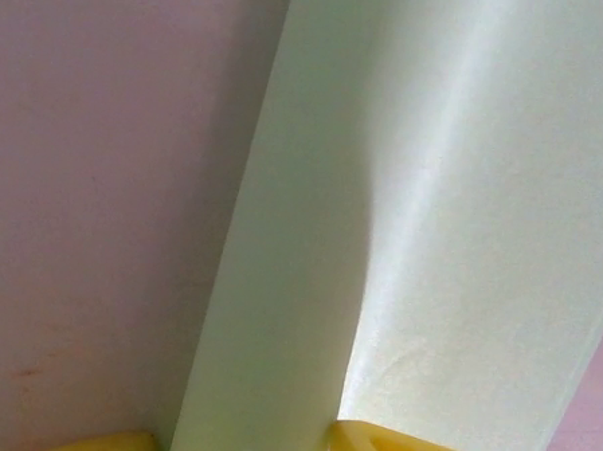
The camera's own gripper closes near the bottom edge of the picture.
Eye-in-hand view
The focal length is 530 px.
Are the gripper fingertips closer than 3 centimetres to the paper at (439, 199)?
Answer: No
